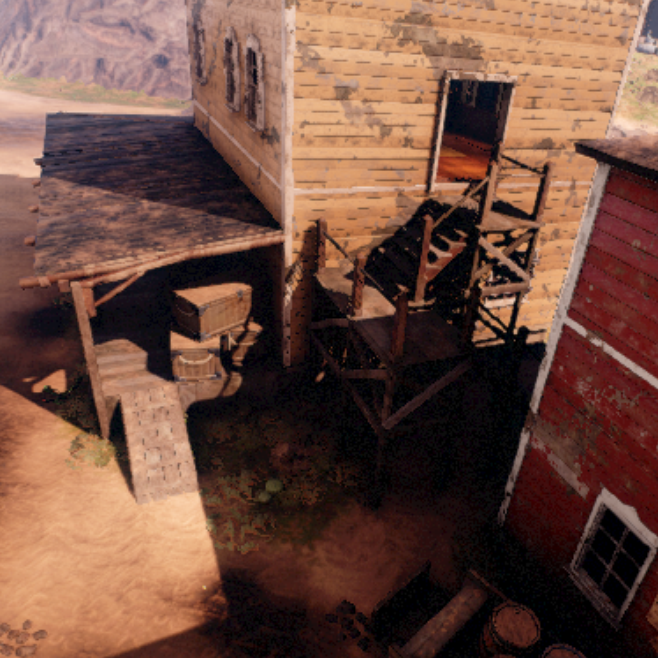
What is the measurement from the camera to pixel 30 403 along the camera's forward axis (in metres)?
13.2

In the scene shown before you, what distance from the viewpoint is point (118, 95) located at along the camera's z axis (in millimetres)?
46449

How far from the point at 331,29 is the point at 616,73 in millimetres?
6948

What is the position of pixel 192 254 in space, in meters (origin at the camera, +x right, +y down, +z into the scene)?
(-2.49, -1.38, 11.06)

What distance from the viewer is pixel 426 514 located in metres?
10.6

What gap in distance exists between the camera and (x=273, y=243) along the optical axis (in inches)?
453

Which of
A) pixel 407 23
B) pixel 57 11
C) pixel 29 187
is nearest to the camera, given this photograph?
pixel 407 23

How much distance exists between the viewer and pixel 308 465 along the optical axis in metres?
11.5

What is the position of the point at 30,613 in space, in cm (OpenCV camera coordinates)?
(-437, 426, 884)

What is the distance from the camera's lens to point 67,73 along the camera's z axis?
48.7 metres

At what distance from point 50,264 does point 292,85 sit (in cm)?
531

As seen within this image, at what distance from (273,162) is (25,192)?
18.1 meters

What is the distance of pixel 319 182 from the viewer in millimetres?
11230

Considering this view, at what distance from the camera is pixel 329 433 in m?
12.5

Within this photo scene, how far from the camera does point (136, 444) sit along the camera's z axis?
449 inches

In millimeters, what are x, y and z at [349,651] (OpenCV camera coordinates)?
(334, 4841, 8251)

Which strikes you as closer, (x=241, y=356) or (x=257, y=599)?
(x=257, y=599)

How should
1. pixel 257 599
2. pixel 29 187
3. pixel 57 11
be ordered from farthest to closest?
pixel 57 11 → pixel 29 187 → pixel 257 599

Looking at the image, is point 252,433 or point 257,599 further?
point 252,433

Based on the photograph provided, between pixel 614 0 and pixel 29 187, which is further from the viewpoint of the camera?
pixel 29 187

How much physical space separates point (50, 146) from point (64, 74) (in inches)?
1444

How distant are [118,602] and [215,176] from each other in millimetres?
9799

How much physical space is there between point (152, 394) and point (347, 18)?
8093mm
